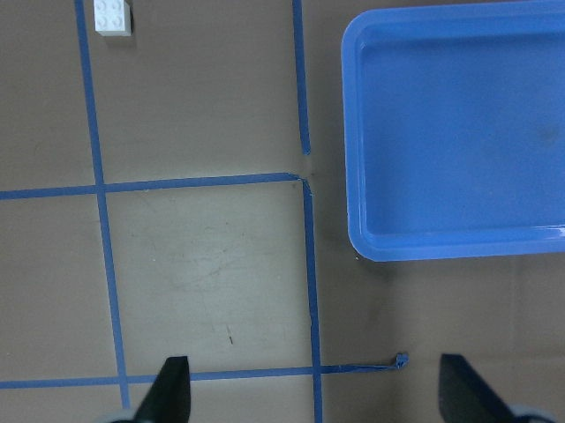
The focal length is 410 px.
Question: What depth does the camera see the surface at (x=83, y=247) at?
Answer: It's 49 cm away.

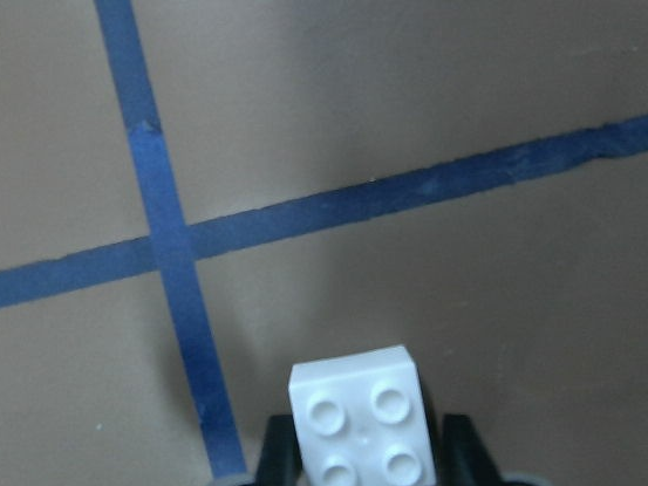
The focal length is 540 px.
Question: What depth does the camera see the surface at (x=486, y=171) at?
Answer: It's 16 cm away.

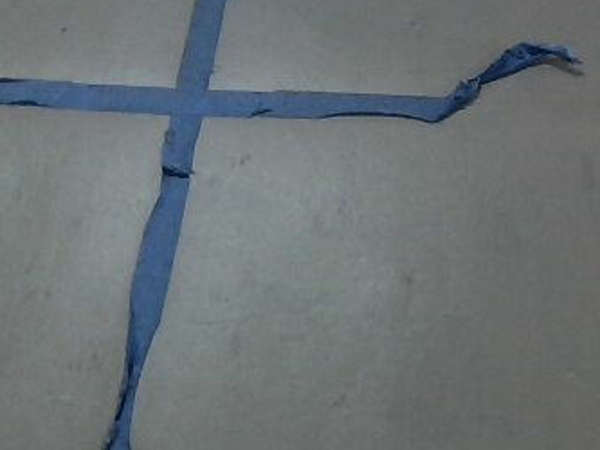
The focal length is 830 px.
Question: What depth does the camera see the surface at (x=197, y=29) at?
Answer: It's 28 cm away.

